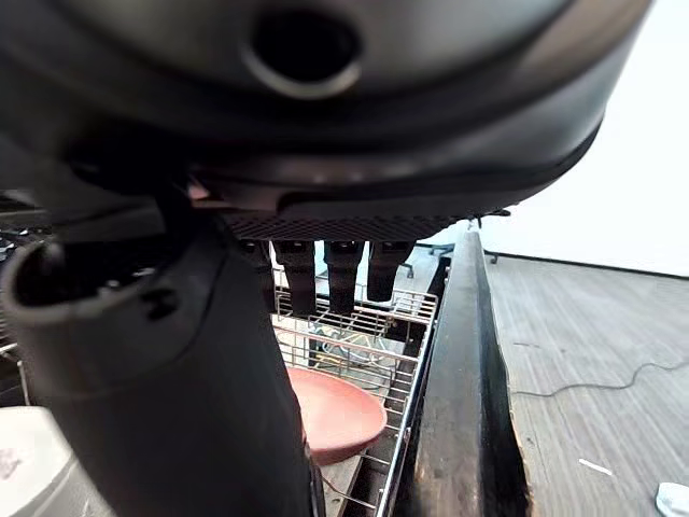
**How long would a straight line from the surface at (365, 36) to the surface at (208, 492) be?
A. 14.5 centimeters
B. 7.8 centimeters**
B

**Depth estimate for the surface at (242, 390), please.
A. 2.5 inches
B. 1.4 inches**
A

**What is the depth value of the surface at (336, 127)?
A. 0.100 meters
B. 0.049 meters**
B

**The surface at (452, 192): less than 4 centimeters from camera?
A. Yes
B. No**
B

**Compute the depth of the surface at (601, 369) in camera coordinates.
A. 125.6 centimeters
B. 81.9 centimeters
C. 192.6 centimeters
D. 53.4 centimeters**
A

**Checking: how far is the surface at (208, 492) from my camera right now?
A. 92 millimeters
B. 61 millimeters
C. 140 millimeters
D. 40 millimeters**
B

